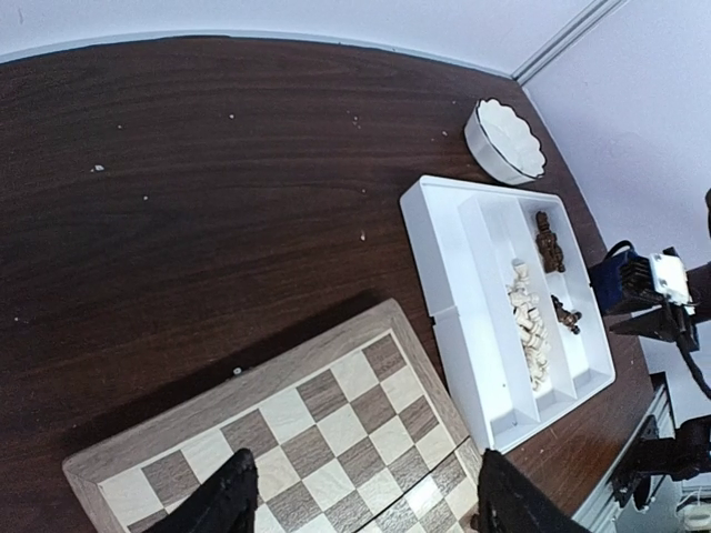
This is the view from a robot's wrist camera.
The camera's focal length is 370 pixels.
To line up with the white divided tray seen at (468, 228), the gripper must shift right.
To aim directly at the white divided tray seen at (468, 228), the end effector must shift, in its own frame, down.
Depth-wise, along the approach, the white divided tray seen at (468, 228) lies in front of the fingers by 0.338 metres.
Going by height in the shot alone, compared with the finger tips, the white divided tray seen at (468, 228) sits higher.
